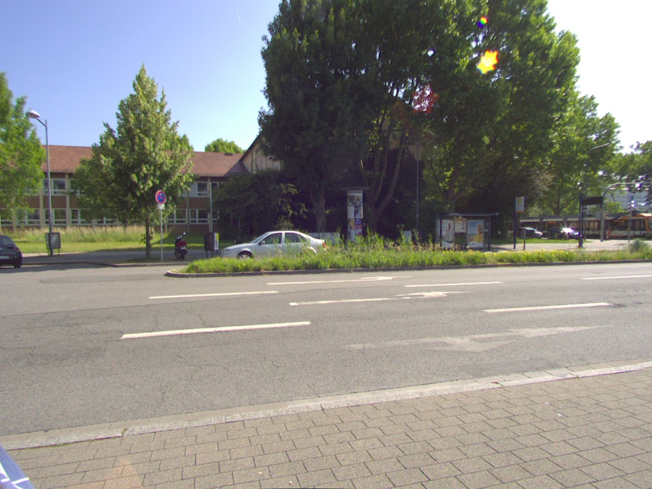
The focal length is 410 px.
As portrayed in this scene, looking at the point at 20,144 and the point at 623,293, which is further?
the point at 20,144

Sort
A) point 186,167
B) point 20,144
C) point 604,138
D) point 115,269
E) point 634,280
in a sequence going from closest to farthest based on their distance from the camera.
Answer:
point 634,280, point 115,269, point 186,167, point 20,144, point 604,138

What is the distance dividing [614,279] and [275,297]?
32.5 feet

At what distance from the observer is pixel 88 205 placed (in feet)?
113

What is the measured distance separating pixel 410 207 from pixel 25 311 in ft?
118

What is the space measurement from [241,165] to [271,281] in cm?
5470

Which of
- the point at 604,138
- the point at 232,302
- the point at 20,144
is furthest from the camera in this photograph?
the point at 604,138

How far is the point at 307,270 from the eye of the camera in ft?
42.9

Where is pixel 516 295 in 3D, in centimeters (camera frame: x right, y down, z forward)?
(422, 110, 921)

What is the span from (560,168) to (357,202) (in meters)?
30.4

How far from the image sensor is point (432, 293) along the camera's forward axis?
955cm

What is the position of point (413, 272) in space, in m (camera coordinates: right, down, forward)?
(2.84, 0.87, 13.37)

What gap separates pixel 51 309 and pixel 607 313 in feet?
33.6

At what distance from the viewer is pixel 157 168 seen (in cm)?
1911

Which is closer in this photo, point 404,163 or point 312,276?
point 312,276

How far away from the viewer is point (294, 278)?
11.7 meters

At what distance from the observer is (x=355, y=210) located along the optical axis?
30.5 meters

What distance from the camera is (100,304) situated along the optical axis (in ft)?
26.6

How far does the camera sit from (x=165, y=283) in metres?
10.9

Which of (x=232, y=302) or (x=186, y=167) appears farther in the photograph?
(x=186, y=167)

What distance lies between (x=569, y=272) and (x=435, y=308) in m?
8.35

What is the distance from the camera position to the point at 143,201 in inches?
726

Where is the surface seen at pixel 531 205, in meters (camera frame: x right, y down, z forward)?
(18.77, -3.44, 37.96)
